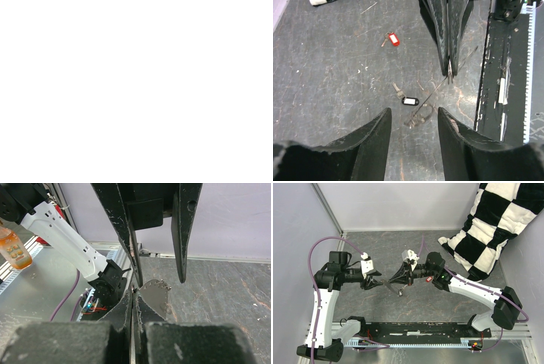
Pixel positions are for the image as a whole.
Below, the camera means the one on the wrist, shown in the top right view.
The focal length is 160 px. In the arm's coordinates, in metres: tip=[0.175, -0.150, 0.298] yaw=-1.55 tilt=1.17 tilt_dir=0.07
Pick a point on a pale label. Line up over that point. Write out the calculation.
Pale label: at (410, 101)
Going straight down, the gripper lands at: (429, 128)
Offset right in the picture: about -0.049 m
Offset up in the picture: about 0.074 m
Picture right, in the arm's axes = (cos(yaw), sin(yaw)) = (cos(-1.55), sin(-1.55)) = (0.021, -1.000)
Picture up, in the arm's axes = (-sin(yaw), cos(yaw)) = (1.000, 0.021)
Move = offset right * picture right + offset up * picture up = -0.049 * (0.021, -1.000) + 0.074 * (1.000, 0.021) = (0.073, 0.051) m
Goal = tip + move = (0.175, -0.150) + (0.073, 0.051) = (0.248, -0.099) m
Length of the move = sqrt(0.073^2 + 0.051^2) = 0.089 m
Lined up to begin with (within 0.02 m)? 0.089 >= 0.02, so no
